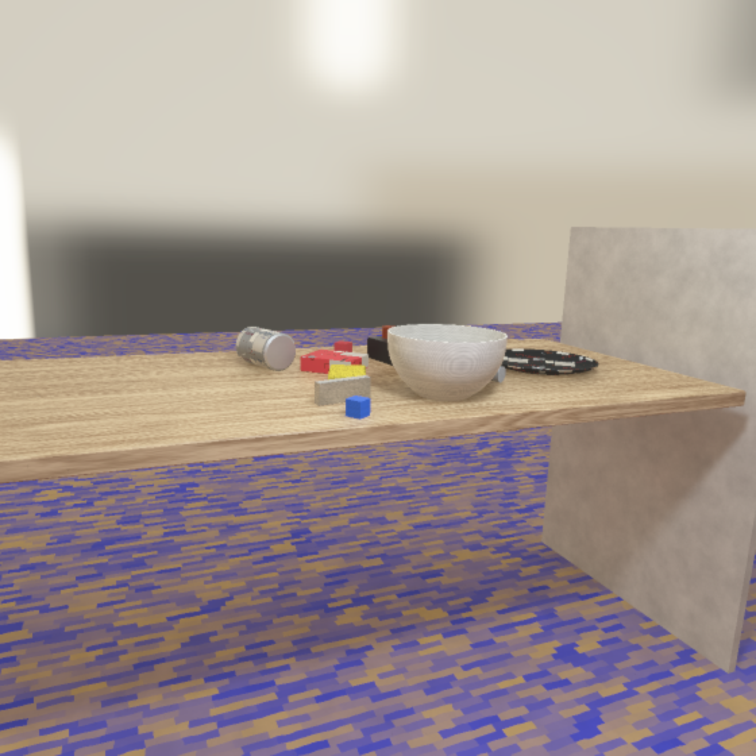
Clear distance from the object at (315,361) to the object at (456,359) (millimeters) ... 114
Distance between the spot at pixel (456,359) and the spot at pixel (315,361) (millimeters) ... 348
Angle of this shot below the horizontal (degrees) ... 13
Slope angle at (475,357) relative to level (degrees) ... 83
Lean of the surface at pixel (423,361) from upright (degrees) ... 11
